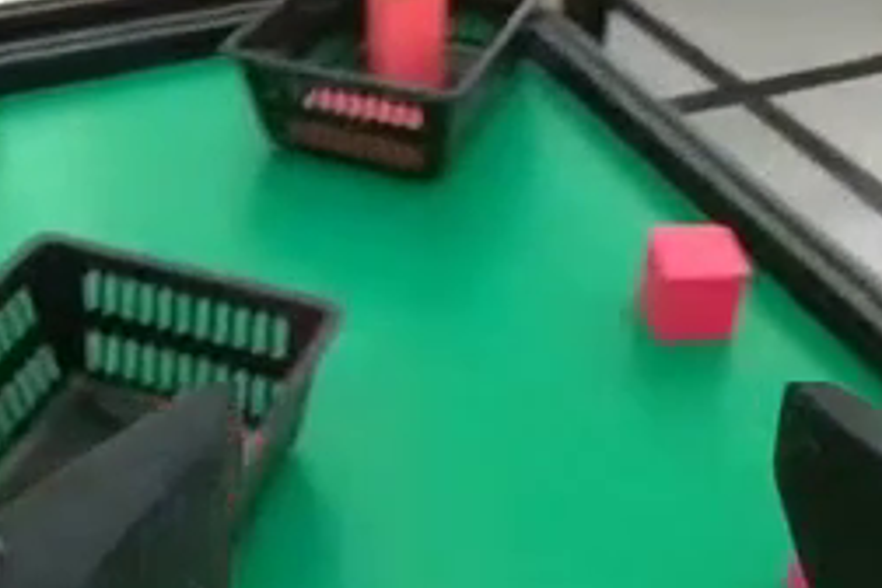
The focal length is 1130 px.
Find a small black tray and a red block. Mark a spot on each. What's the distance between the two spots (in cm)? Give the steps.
Small black tray: at (96, 330), depth ≈ 38.3 cm
Red block: at (694, 260), depth ≈ 41.0 cm
Offset across the image ≈ 21.1 cm
Depth offset = 41.0 - 38.3 = 2.7 cm
Distance = sqrt(offset across the image^2 + depth offset^2) = sqrt(21.1^2 + 2.7^2) = 21.3 cm
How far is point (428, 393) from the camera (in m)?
0.39
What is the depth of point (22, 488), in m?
0.36
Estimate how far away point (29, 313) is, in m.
0.37
